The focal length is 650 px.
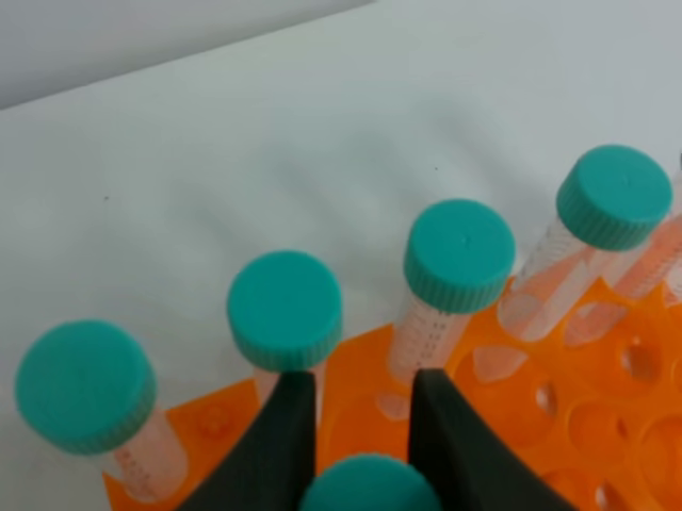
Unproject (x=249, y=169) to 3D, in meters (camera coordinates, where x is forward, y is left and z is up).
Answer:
(0.271, 0.038, 0.035)

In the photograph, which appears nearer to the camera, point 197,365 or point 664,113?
point 197,365

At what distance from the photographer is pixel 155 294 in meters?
0.236

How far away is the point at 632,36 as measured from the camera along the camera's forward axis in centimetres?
34.2

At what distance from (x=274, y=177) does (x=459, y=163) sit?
0.081 m

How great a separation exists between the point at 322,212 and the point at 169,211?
0.197 feet

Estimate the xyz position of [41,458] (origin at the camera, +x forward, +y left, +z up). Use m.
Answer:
(0.202, 0.092, -0.064)

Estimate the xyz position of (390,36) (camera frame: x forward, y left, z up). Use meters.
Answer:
(0.324, -0.025, 0.108)

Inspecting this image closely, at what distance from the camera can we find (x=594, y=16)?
1.142ft

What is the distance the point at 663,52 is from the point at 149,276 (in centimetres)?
28.0

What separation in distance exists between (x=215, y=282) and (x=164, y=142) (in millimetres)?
72

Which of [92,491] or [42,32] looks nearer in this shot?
[92,491]

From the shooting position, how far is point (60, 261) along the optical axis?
0.784 ft

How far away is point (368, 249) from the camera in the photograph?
0.836 ft

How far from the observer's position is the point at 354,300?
24.2cm

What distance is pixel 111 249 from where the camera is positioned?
0.800 feet

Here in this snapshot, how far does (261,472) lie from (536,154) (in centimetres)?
23.9

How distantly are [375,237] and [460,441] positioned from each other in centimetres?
17.2

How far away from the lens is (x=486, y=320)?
17.7 cm

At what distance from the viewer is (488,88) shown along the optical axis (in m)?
0.311
